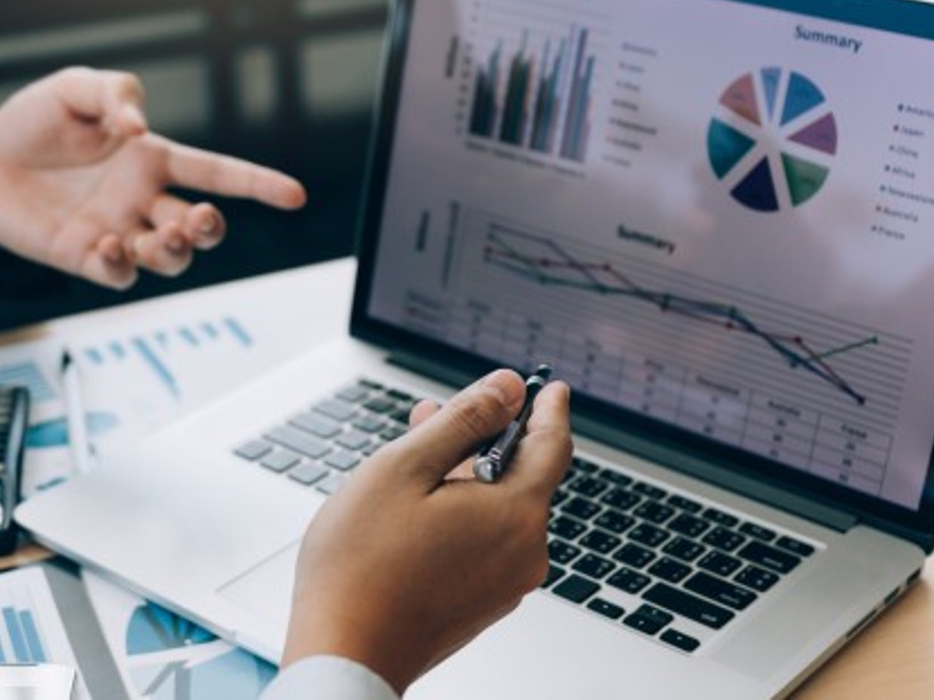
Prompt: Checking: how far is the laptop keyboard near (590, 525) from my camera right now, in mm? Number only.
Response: 1028

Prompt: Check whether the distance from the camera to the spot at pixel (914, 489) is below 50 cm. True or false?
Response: false

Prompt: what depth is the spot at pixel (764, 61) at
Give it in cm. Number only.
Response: 102.0

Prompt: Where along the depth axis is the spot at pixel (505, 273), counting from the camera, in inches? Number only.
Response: 45.0

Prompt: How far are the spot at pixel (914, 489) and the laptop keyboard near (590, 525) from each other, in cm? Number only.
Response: 15.4

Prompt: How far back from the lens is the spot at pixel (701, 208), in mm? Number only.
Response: 1054

